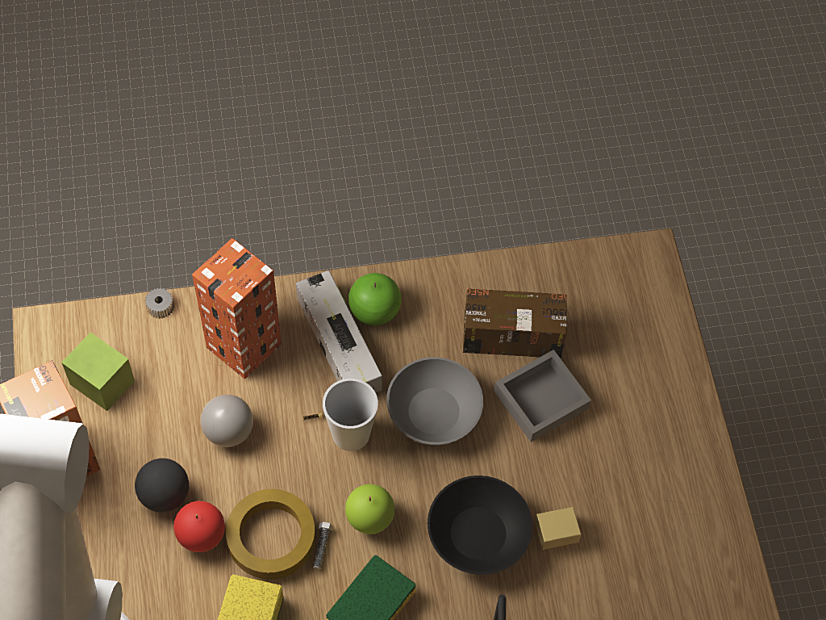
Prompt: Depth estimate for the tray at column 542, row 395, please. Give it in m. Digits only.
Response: 2.02

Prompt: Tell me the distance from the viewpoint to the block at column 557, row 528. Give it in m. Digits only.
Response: 1.91

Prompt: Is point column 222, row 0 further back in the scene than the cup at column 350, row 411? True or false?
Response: true

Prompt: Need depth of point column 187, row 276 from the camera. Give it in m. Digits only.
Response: 2.79

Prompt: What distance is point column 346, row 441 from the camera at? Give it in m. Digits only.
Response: 1.94

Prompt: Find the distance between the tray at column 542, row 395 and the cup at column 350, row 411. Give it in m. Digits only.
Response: 0.25

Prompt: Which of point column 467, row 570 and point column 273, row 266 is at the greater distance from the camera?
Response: point column 273, row 266

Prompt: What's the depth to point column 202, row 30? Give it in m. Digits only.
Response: 3.07

